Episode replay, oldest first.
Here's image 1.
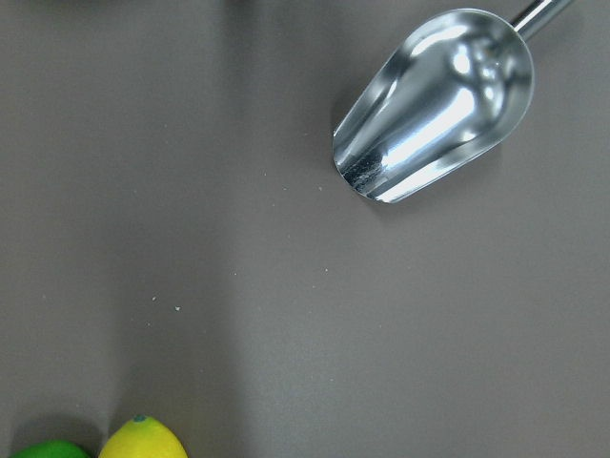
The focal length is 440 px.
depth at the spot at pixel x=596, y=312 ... 35.2 centimetres
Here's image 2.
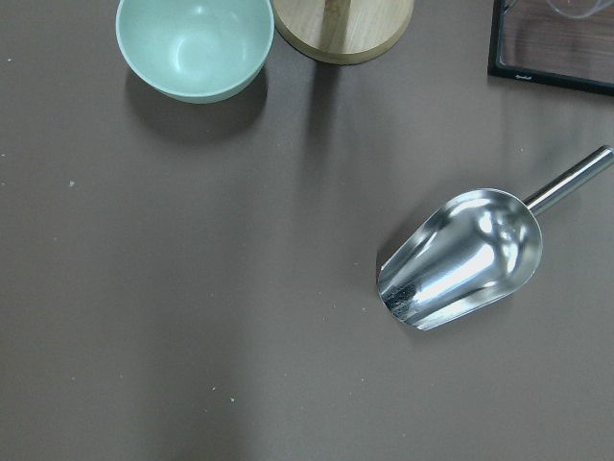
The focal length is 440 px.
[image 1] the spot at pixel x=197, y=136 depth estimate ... 33.3 centimetres
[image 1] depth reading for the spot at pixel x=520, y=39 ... 29.4 centimetres
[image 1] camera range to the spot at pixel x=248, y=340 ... 34.2 centimetres
